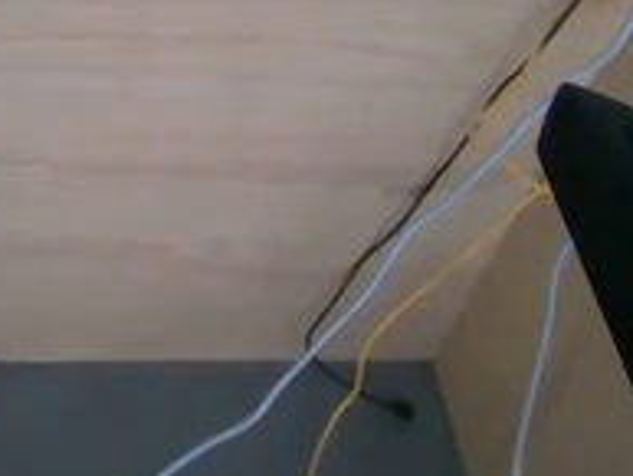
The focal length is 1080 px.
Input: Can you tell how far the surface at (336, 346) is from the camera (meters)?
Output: about 1.203 m
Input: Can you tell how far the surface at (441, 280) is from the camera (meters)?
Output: about 1.147 m
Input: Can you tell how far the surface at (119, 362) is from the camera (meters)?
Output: about 1.143 m
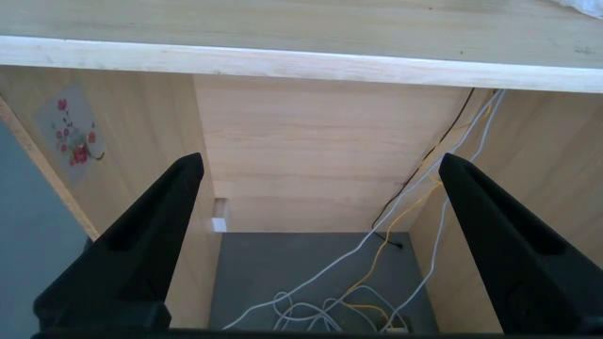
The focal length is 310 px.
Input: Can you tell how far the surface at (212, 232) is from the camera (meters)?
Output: about 0.969 m
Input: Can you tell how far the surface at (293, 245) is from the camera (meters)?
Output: about 1.109 m
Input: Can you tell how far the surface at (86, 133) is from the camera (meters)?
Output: about 0.307 m
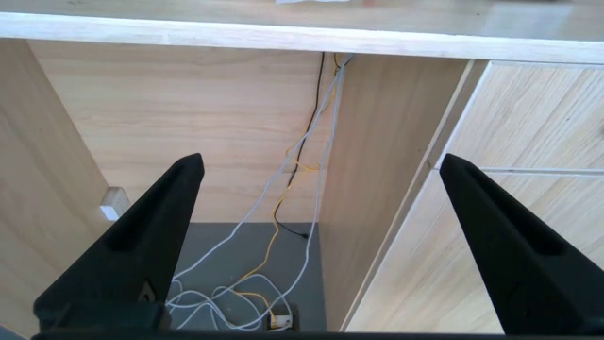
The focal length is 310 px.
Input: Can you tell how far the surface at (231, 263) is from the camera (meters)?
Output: about 1.079 m
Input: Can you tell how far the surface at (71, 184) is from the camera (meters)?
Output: about 0.825 m
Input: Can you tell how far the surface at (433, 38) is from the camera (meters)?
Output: about 0.256 m
